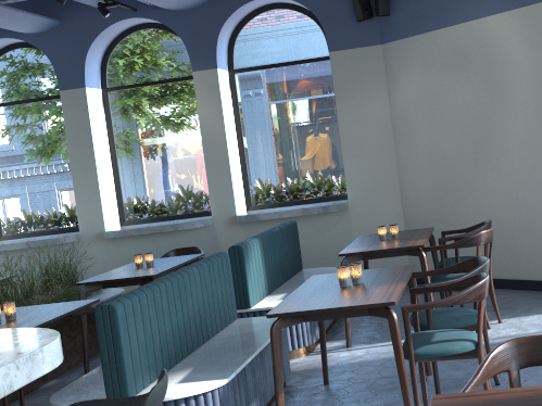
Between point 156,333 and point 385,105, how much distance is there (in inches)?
229

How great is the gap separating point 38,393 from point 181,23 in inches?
195

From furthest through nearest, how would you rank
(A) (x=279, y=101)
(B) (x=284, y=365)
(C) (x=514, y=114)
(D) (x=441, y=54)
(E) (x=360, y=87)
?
(A) (x=279, y=101), (E) (x=360, y=87), (D) (x=441, y=54), (C) (x=514, y=114), (B) (x=284, y=365)

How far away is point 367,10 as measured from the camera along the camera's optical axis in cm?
1044

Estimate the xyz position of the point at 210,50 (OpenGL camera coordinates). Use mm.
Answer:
(-685, 1732, -10991)

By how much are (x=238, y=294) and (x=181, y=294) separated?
1605 millimetres

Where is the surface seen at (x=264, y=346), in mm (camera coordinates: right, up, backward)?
(-38, -885, -5950)

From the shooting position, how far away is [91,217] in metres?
11.4

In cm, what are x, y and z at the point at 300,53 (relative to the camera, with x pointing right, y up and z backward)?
(35, 175, -1127)

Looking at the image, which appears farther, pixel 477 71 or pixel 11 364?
pixel 477 71

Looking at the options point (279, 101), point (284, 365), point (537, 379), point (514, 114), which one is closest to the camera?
point (537, 379)

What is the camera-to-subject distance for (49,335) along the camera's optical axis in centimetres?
312

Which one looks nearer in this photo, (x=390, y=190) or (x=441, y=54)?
(x=441, y=54)

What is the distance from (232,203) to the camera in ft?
36.3

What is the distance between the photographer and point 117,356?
194 inches

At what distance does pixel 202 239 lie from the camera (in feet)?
36.6

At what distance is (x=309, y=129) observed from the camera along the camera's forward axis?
37.1 ft

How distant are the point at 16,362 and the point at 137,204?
9.13 metres

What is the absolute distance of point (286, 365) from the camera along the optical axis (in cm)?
657

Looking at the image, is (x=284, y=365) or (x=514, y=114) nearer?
(x=284, y=365)

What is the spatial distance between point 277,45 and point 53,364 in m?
8.70

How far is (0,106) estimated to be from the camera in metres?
12.1

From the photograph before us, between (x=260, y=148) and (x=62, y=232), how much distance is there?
270cm
